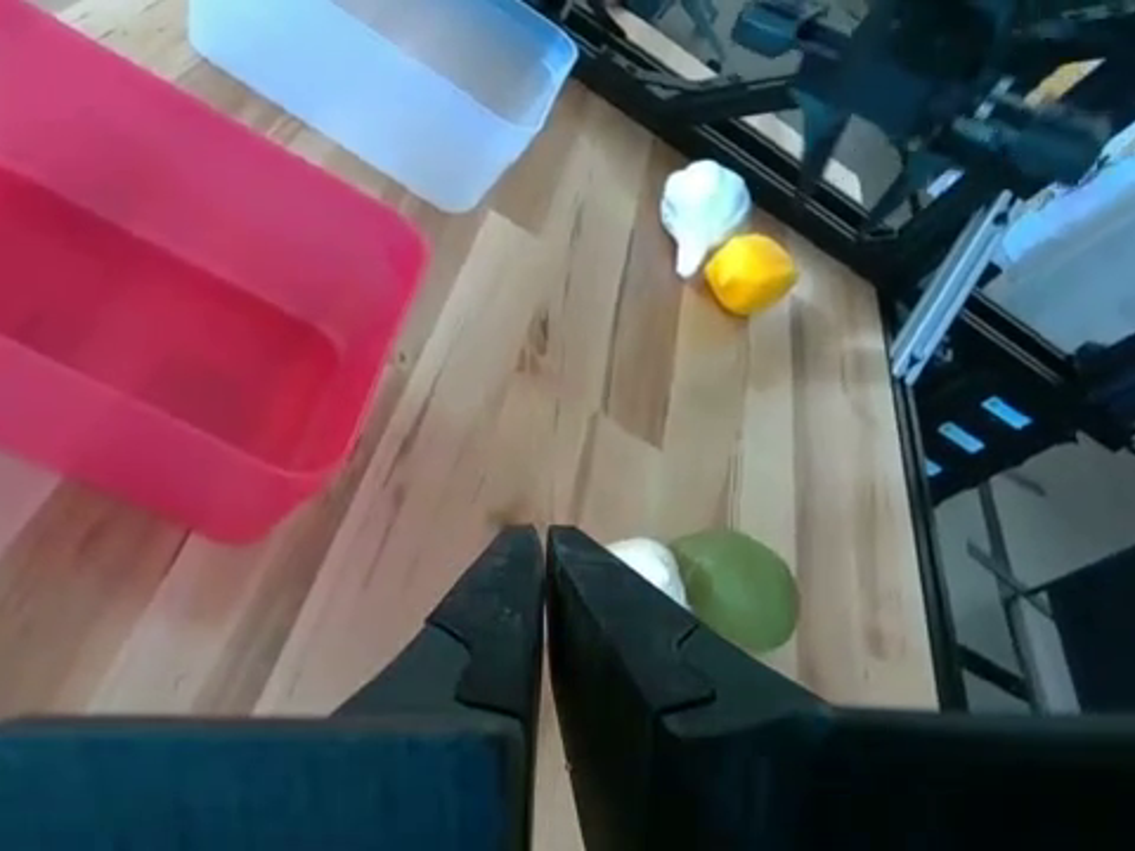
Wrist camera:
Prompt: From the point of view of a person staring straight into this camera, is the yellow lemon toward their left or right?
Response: left

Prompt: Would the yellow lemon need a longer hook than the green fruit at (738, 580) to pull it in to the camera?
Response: yes

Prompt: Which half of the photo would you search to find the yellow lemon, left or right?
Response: right

